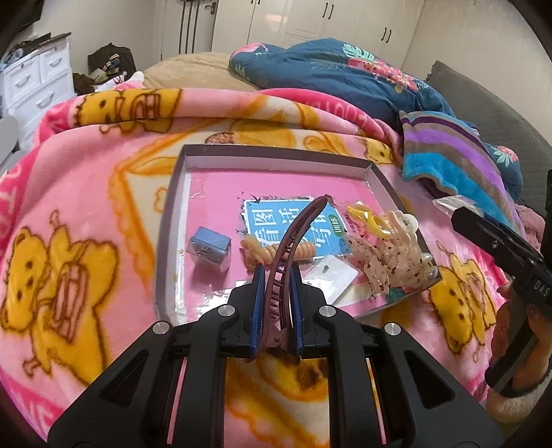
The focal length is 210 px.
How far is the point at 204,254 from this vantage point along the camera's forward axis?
0.537 feet

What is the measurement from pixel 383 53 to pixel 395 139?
2633 mm

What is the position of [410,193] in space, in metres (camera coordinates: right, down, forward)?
(0.267, -0.052, 0.359)

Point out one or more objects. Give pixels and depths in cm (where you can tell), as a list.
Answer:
- small blue box (209,248): 16.1 cm
- long brown hair clip (297,238): 11.9 cm
- pink bear-print blanket (79,214)
- spiral hair tie (273,248)
- blue floral quilt (338,76): 45.1 cm
- blue card (290,221)

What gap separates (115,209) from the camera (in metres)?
0.20

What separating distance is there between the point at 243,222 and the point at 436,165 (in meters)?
0.32

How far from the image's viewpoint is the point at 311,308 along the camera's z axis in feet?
0.26

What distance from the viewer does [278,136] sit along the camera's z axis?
1.238ft

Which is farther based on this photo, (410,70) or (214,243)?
(410,70)

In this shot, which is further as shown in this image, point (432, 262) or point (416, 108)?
point (416, 108)

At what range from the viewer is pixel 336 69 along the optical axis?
458mm

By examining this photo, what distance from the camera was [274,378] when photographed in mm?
141

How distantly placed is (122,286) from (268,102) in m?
0.37

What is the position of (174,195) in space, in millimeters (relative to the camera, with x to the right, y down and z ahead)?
(-110, -27, 213)

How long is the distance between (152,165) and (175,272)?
172 millimetres

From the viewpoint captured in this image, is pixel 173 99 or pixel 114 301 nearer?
pixel 114 301

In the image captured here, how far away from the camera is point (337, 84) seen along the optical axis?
45.3 cm

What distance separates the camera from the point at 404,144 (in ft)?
1.04
